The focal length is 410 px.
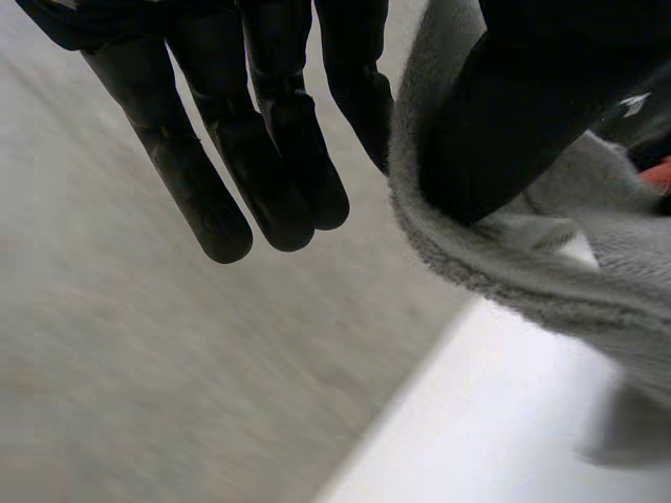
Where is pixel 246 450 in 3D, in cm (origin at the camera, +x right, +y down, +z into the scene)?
(-12.7, 27.6, 57.9)

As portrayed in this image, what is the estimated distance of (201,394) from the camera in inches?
22.47

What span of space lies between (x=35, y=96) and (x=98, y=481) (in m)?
0.505

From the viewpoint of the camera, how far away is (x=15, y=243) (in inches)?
20.34

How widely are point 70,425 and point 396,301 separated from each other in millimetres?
498

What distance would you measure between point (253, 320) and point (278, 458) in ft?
0.665

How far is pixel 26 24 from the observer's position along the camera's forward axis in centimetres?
54.5

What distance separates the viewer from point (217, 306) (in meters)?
0.597

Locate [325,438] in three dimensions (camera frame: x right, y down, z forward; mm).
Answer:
(-17, 279, 623)

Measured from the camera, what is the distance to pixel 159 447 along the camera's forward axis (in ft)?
1.770

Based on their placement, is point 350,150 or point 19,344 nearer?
point 19,344

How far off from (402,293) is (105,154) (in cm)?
50.4

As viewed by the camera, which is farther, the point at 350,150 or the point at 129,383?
the point at 350,150

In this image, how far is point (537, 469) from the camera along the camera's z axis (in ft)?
1.319

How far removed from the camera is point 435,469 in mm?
496

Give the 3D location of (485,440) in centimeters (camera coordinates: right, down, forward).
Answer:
(17.5, 21.8, 47.9)

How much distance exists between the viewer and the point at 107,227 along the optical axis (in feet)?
1.826

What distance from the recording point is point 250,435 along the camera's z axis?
58.5 centimetres

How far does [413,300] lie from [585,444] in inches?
14.41

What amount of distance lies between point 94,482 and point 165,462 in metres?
0.081
